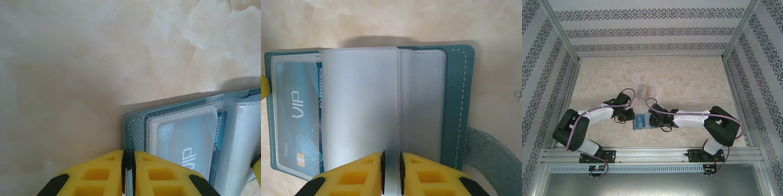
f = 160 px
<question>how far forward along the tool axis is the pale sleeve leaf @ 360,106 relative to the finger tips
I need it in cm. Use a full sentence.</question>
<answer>The gripper's remaining advance to be level with the pale sleeve leaf @ 360,106 is 1.4 cm.</answer>
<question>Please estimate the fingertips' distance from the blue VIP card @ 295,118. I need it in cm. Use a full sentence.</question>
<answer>The gap between the jaw tips and the blue VIP card @ 295,118 is about 8.3 cm.</answer>
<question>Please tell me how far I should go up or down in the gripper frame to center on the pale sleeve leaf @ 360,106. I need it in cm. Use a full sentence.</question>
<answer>In the end effector frame, the vertical misalignment between the approach axis and the pale sleeve leaf @ 360,106 is 2.8 cm up.</answer>
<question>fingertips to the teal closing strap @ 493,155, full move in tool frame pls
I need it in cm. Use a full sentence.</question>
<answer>Relative to the gripper's fingertips, the teal closing strap @ 493,155 is positioned 5.2 cm right, 1.0 cm up and 0.7 cm back.</answer>
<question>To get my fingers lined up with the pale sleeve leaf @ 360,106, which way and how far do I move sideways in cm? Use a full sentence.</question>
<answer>To be in line with the pale sleeve leaf @ 360,106, the fingertips should slide 1.8 cm left.</answer>
